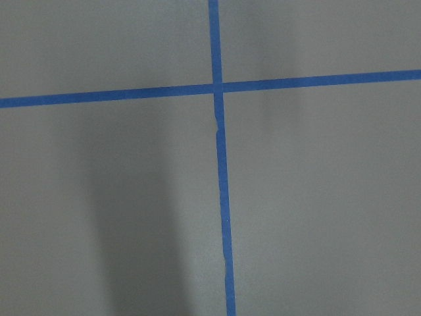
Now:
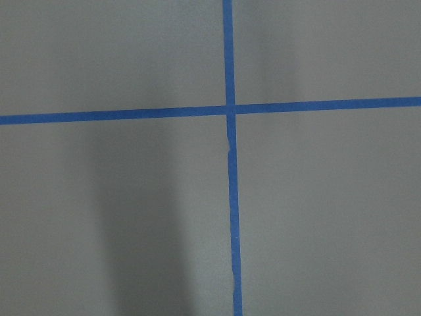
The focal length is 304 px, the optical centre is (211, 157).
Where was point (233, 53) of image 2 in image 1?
[219, 29]
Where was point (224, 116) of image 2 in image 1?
[211, 94]
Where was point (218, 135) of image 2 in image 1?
[205, 115]
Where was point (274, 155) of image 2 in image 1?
[265, 135]
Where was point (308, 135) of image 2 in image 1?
[299, 114]
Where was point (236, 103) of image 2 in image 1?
[223, 81]
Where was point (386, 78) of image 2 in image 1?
[380, 52]
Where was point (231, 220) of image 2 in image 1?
[222, 204]
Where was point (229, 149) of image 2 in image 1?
[217, 129]
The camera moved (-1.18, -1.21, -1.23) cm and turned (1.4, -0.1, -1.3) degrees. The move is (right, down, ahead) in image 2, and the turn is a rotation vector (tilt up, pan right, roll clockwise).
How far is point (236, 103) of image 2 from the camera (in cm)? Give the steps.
Same point in image 1: (223, 81)
Lens distortion: small
With the camera's turn undone = (223, 81) rotated by (-1.4, 0.1, 1.3) degrees = (225, 89)
Disparity in y = 89 − 103 = -14 px
Pixels from centre = 89 − 157 = -68 px
Depth = (focal length × move down − pixels from centre × move ahead) / disparity = (304 × (-1.21) − (-68) × (-1.23)) / (-14) = (-367.84 − 83.64) / (-14) = -451.48 / (-14) = 32.2 cm
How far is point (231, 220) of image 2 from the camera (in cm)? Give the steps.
Same point in image 1: (222, 204)
Lens distortion: small
With the camera's turn undone = (222, 204) rotated by (-1.4, 0.1, 1.3) degrees = (221, 212)
Disparity in x = 221 − 231 = -10 px
Pixels from centre = 221 − 211 = 10 px
Depth = (focal length × move right − pixels from centre × move ahead) / disparity = (304 × (-1.18) − 10 × (-1.23)) / (-10) = (-358.72 − (-12.3)) / (-10) = -346.42 / (-10) = 34.6 cm
